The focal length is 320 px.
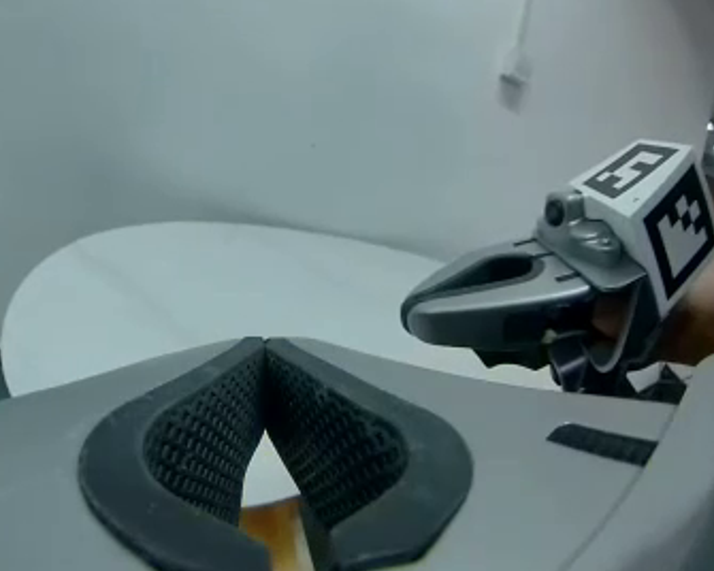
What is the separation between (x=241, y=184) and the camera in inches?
27.54

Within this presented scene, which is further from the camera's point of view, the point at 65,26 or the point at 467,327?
the point at 65,26

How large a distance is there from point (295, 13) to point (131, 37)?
38.2cm

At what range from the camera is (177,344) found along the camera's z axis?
366mm

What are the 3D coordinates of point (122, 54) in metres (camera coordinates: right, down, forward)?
(-0.484, -0.478, 0.438)

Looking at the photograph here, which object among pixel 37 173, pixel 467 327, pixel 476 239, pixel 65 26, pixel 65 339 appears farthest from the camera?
pixel 476 239

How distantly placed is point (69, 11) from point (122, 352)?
740mm

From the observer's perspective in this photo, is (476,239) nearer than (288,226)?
No

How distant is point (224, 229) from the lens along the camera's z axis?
66.8 cm

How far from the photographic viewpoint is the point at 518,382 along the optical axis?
55.7cm

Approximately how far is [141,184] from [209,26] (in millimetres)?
408

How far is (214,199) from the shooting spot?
694mm

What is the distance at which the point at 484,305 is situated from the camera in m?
0.188

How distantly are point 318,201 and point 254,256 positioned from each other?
0.849 ft

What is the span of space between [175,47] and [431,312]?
2.335ft

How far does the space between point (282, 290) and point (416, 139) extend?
539mm

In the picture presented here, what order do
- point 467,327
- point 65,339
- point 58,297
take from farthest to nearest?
1. point 58,297
2. point 65,339
3. point 467,327

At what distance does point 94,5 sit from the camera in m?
0.351

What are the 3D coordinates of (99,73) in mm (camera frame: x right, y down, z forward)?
(-545, -438, 439)

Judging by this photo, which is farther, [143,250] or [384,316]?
[384,316]

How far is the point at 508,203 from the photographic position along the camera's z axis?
40.68 inches

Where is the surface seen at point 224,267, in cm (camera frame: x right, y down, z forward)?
(-22.9, -2.4, 54.2)

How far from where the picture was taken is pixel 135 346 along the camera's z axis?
0.329m
